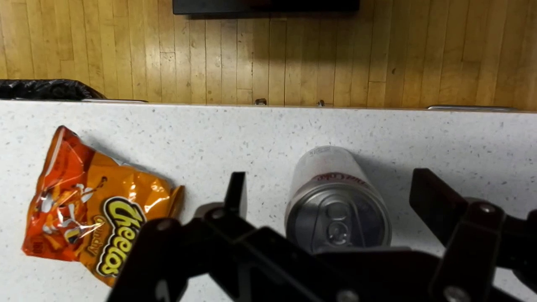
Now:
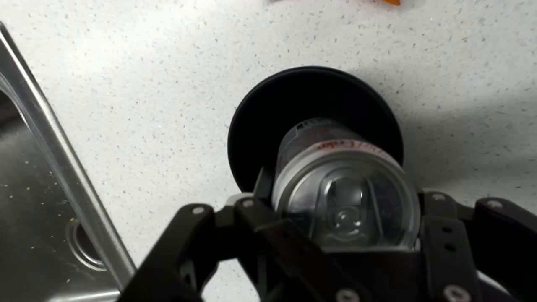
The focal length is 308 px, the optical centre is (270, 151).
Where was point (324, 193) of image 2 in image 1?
moved
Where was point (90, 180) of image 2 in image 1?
out of view
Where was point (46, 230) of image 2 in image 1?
out of view
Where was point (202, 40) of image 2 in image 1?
out of view
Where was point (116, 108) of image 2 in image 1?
out of view
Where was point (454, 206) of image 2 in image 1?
on the gripper
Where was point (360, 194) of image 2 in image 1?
moved
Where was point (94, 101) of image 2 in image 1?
out of view
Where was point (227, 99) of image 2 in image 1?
out of view
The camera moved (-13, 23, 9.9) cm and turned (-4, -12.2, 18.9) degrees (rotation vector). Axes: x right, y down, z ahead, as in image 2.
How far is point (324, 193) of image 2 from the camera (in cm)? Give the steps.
Same point in image 1: it moved, so can't triangulate
Depth ≈ 13.3 cm
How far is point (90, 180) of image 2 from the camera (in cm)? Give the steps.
Same point in image 1: out of view, so can't triangulate
Depth ≈ 33.2 cm
